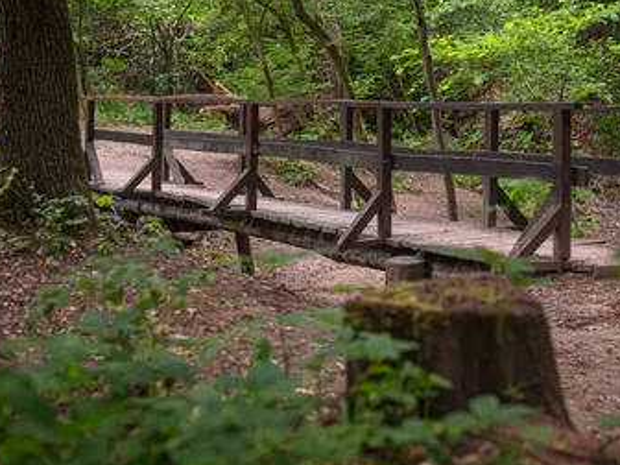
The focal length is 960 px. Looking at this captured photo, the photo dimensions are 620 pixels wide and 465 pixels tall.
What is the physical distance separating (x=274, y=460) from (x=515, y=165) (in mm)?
5644

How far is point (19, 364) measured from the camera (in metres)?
4.66

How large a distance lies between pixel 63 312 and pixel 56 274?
88 centimetres

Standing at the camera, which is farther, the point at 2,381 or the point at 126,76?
the point at 126,76

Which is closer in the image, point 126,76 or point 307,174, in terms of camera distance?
point 307,174

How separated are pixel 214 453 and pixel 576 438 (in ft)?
4.57

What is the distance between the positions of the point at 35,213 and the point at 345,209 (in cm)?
361

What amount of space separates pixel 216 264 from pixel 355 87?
11653 millimetres

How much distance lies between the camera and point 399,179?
17402 mm

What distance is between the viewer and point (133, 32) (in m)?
23.9

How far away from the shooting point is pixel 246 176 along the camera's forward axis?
9887 mm

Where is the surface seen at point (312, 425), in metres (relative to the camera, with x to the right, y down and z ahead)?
(0.01, 0.59, 2.96)

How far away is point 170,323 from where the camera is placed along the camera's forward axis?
19.8 ft

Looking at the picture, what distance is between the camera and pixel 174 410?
2.86 m

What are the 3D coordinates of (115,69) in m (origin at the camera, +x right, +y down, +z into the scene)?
(-4.97, -4.19, 24.78)

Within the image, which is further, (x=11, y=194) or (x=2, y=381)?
(x=11, y=194)

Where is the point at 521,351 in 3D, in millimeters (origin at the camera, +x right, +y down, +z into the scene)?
(737, 415, 3347)

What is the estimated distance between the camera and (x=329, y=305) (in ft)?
26.2

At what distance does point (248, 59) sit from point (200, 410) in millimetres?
19803

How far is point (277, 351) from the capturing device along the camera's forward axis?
17.6 ft

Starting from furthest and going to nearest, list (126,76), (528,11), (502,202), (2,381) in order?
(126,76) → (528,11) → (502,202) → (2,381)

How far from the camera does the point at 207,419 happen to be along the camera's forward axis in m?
2.60

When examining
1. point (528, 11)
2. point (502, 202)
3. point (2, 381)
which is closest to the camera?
point (2, 381)
